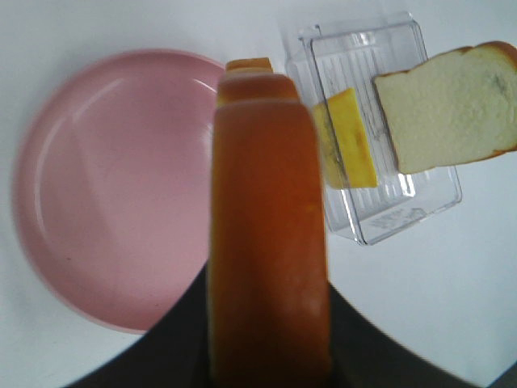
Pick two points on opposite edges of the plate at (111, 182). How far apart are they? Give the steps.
Real size ~ 18.3 cm
Edges: (101, 321), (124, 53)
Size in the image = sqrt((124 - 101)**2 + (321 - 53)**2) = 269 px
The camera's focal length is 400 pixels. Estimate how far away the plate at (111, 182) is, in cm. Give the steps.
Depth = focal length * real size / size in the image = 400 * 18.3 / 269 = 27.2 cm
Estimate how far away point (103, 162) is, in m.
0.29
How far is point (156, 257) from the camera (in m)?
0.30
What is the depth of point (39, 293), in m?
0.28
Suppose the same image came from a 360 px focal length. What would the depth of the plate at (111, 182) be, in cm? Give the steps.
Depth = focal length * real size / size in the image = 360 * 18.3 / 269 = 24.5 cm
